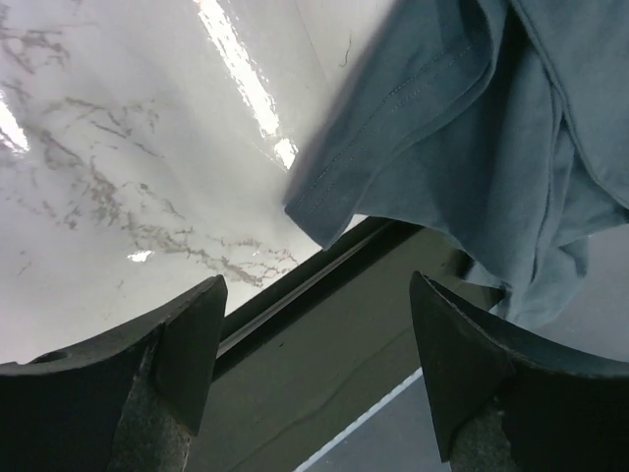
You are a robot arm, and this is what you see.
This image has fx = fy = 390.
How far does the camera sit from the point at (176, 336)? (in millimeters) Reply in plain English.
From the viewpoint of this photo, the point at (176, 336) is 99 millimeters away.
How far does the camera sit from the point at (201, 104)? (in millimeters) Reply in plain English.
From the viewpoint of this photo, the point at (201, 104) is 142 millimeters away.
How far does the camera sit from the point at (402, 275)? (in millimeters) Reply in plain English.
From the viewpoint of this photo, the point at (402, 275) is 233 millimeters away.
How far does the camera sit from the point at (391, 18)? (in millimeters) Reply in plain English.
From the viewpoint of this photo, the point at (391, 18) is 162 millimeters away.
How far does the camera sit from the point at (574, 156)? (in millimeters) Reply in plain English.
From the viewpoint of this photo, the point at (574, 156) is 197 millimeters away.
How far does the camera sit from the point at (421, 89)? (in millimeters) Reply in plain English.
From the viewpoint of this photo, the point at (421, 89) is 171 millimeters away.
